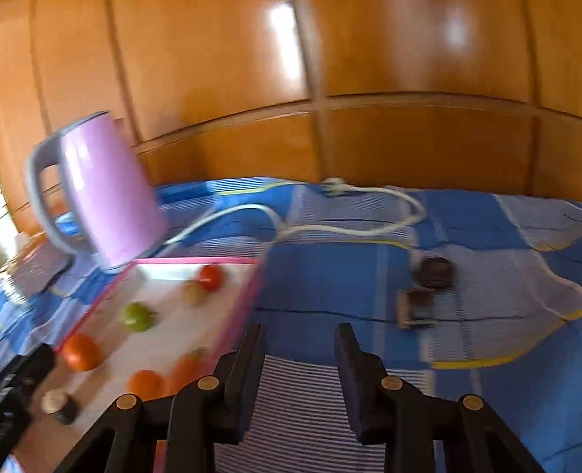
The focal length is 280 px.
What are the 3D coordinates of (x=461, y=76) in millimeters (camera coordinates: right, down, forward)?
(256, -252, 310)

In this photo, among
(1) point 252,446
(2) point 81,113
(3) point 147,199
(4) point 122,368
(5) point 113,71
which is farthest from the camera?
(2) point 81,113

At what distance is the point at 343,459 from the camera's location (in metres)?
0.124

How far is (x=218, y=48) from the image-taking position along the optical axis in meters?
0.378

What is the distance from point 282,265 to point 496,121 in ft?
1.328

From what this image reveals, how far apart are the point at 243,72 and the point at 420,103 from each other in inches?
11.24

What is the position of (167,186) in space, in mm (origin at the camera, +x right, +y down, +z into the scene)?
(-260, -109, 535)

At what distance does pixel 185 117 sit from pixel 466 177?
511 mm

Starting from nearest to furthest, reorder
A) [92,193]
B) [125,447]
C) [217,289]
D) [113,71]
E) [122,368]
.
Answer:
[125,447], [122,368], [217,289], [92,193], [113,71]

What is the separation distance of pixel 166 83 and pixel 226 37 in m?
0.148

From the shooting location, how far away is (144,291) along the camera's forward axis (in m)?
0.305

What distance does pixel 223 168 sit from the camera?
49.9 centimetres

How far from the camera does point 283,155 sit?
0.460m

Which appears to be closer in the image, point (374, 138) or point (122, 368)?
point (122, 368)

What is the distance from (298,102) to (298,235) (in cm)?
23.0

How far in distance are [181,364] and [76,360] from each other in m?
0.131

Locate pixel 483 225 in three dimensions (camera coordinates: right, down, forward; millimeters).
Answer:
(254, -19, 302)

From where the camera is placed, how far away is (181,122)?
467mm

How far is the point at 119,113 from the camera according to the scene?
479 millimetres

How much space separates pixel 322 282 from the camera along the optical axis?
10.55 inches

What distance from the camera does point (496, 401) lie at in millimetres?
126

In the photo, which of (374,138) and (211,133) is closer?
(374,138)

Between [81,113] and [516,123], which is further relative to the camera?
[81,113]
